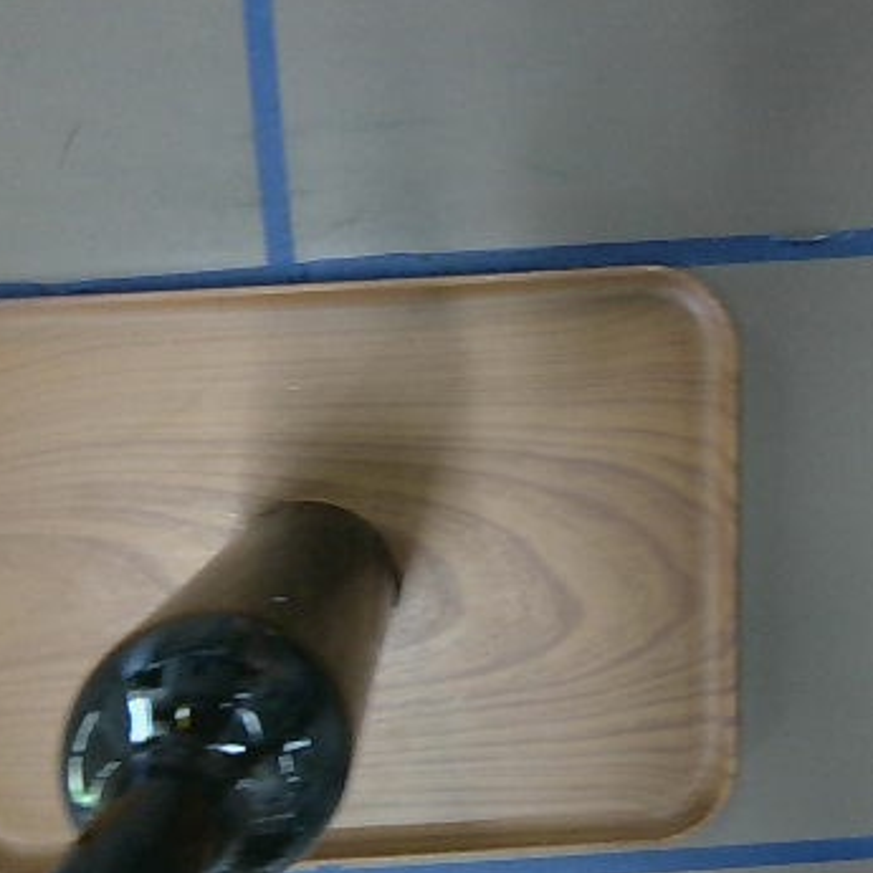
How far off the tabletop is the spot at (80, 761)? 17.1cm.
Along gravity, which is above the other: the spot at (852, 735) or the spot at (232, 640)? The spot at (232, 640).
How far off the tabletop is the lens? 43.6cm.
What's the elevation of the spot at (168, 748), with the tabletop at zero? 18.0cm.
